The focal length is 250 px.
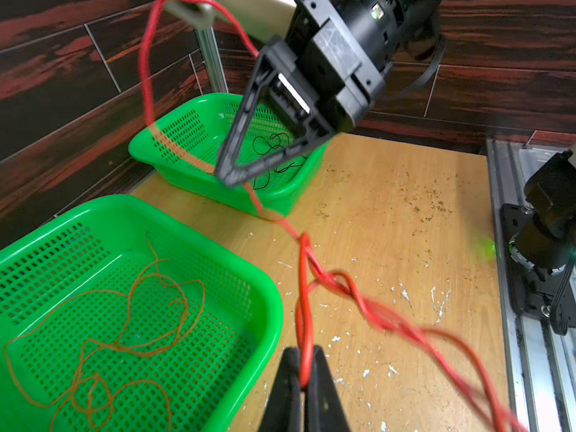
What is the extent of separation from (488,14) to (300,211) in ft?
1.519

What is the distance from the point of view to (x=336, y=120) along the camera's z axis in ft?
0.511

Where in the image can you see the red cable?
[304,284]

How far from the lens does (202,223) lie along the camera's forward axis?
1.608ft

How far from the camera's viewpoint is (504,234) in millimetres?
397

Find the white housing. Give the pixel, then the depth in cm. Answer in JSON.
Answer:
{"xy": [264, 13], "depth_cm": 16.0}

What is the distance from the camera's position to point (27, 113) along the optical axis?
16.30 inches

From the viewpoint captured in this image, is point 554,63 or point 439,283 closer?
point 439,283

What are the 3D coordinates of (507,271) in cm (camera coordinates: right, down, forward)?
(32.2, 7.7, 36.0)

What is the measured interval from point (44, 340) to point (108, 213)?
0.172 meters

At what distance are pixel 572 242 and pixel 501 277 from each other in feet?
0.311

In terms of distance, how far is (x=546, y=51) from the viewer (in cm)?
42.9

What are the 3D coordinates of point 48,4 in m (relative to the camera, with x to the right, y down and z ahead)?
(-0.364, -0.301, 0.404)

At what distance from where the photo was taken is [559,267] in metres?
0.323

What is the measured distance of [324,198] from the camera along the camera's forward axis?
19.67 inches

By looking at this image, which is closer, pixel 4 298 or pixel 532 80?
pixel 4 298

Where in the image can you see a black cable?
(271, 144)

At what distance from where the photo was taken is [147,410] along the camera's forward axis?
29.4cm

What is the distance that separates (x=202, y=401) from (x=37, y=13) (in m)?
0.562

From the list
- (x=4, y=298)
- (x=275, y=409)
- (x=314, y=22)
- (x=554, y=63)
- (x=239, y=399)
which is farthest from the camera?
(x=554, y=63)
